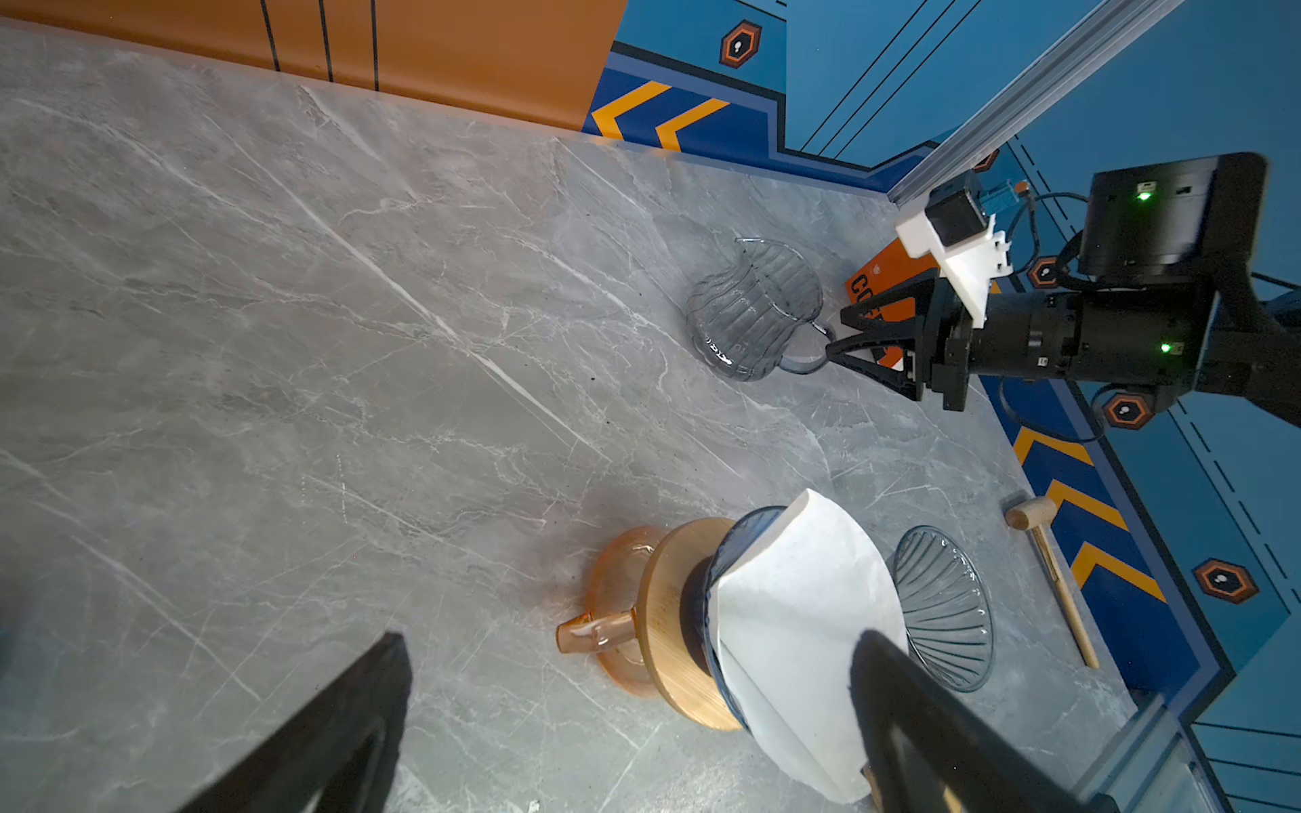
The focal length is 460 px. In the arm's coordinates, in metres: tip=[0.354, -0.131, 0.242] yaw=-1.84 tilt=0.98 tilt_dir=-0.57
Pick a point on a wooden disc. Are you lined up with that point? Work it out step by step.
Wooden disc: at (688, 687)
Spot straight below the gripper: (474, 645)
Offset right in the picture ≈ 0.091 m
Offset up in the picture ≈ -0.017 m
Picture right, in the arm's axes = (cos(yaw), sin(yaw)) = (cos(-1.84), sin(-1.84)) = (-0.266, -0.964)
Picture up, in the arm's axes = (-sin(yaw), cos(yaw)) = (0.964, -0.266)
Move = offset right * picture right + offset up * picture up = 0.091 * (-0.266, -0.964) + (-0.017) * (0.964, -0.266) = (-0.041, -0.083) m
Goal = tip + move = (0.354, -0.131) + (-0.041, -0.083) = (0.313, -0.214) m
Distance to move = sqrt((-0.041)^2 + (-0.083)^2) = 0.093 m
Lined up (within 0.02 m)? 0.093 >= 0.02, so no
